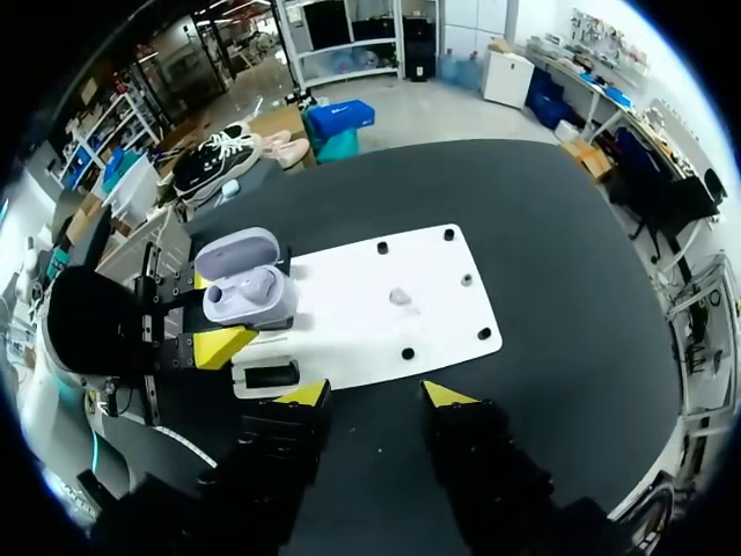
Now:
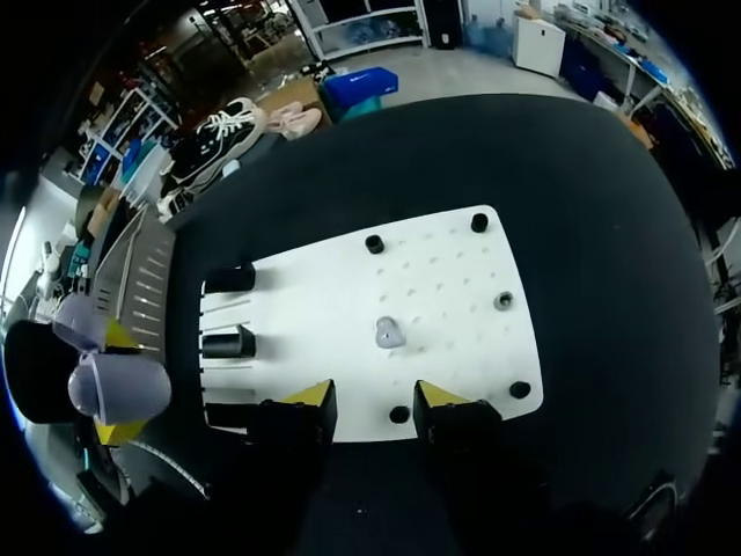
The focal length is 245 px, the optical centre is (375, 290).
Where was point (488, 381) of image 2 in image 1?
[462, 331]
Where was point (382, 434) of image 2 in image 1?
[395, 374]
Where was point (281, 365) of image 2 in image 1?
[310, 334]
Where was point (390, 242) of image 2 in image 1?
[391, 247]
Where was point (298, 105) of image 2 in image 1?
[287, 134]
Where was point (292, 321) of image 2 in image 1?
[321, 300]
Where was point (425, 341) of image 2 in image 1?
[419, 307]
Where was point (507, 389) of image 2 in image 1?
[476, 335]
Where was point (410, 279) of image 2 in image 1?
[405, 270]
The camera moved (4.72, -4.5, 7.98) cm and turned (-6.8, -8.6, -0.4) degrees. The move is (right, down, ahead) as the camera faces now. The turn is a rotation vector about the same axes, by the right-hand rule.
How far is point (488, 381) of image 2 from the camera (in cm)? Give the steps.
In image 1: (462, 331)
Lens distortion: too large to triangulate
Depth ~ 14.0 cm
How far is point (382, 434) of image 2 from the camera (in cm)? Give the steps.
In image 1: (395, 374)
Lens distortion: too large to triangulate
Depth ~ 14.6 cm
